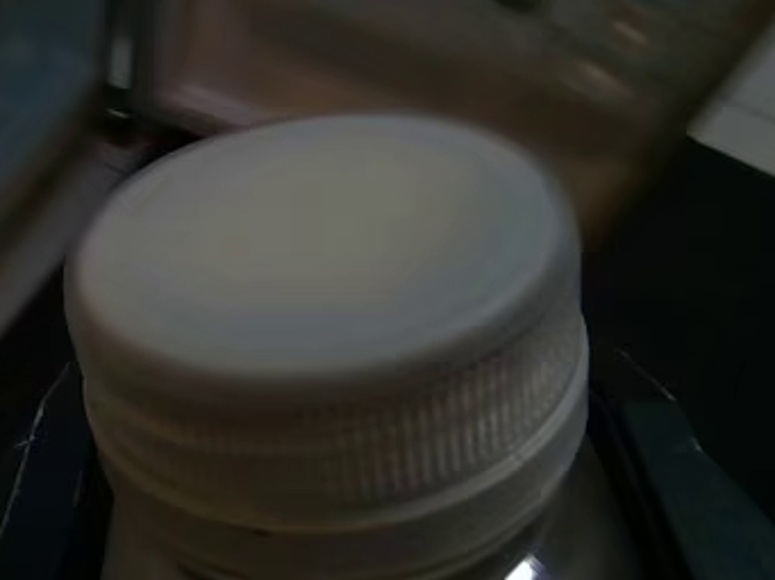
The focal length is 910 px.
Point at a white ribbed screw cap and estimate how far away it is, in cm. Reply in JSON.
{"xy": [328, 328], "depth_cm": 6.0}
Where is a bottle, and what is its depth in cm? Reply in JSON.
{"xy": [369, 562], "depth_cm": 6.2}
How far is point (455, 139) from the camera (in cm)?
7.8
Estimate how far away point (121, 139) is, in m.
0.771
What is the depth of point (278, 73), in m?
0.674
